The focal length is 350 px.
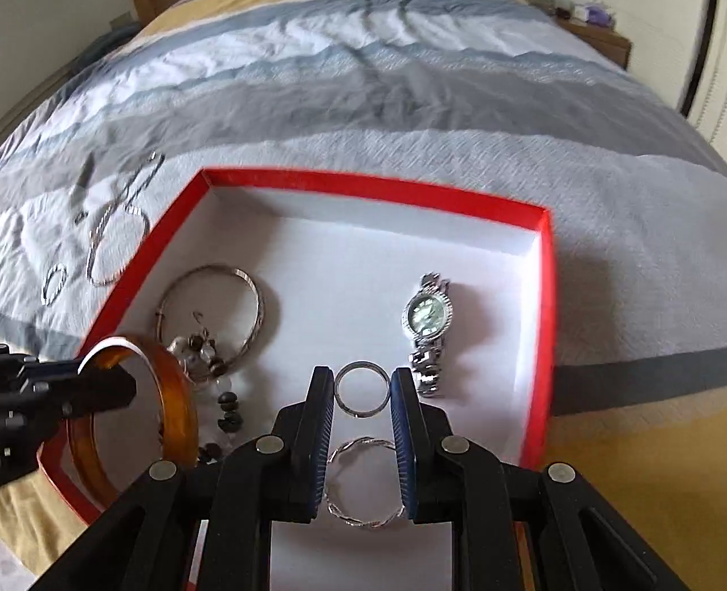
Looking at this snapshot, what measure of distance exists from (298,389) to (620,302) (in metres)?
0.168

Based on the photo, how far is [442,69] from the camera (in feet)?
1.040

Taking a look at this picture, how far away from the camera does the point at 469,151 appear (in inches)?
8.72

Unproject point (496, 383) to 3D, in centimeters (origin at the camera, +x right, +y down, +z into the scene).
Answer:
(5.9, 3.9, 14.4)

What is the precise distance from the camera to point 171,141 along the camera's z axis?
0.301 metres

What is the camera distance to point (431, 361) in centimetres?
15.2

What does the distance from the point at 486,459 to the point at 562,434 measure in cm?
8.0

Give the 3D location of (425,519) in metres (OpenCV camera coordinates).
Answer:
(0.014, 0.049, 0.065)

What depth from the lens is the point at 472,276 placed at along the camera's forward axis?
17.4 centimetres

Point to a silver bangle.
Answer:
[217, 298]

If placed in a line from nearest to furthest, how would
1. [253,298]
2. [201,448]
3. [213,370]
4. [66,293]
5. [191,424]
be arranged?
1. [191,424]
2. [201,448]
3. [213,370]
4. [253,298]
5. [66,293]

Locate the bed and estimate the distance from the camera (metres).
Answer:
(411, 70), 0.316 metres

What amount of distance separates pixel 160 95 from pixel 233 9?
82.4cm

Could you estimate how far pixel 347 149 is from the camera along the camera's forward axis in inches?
9.35

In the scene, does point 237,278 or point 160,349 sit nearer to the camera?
point 160,349

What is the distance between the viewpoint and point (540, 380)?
4.45 inches

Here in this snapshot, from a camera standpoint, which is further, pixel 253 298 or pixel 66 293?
pixel 66 293

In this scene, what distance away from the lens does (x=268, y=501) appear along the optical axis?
0.062 metres

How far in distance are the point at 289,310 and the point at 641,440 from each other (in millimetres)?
184
